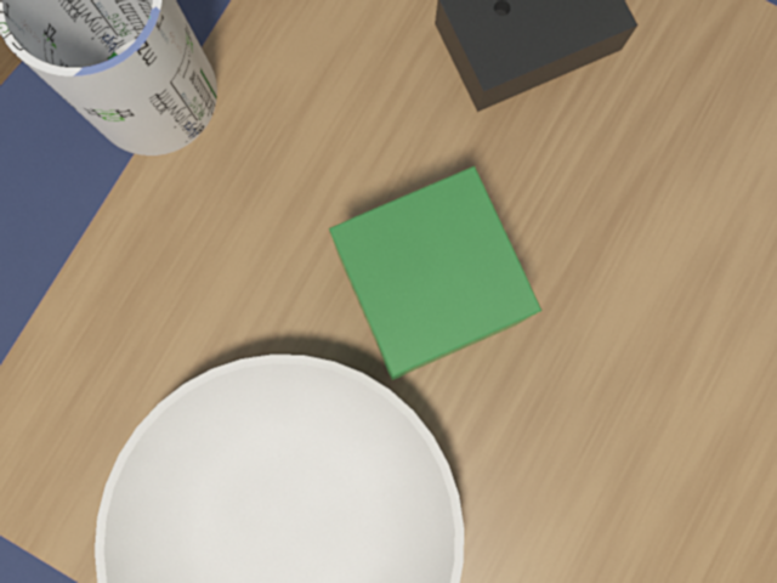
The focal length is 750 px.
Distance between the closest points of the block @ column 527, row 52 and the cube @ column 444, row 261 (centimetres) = 4.0 cm
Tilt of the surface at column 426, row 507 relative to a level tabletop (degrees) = 46°
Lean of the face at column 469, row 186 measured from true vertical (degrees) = 90°
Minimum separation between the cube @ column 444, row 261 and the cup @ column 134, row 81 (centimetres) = 7.8 cm
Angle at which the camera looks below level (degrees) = 82°
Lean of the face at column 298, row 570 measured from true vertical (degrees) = 90°
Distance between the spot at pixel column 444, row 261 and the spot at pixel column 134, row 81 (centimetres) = 11.8 cm
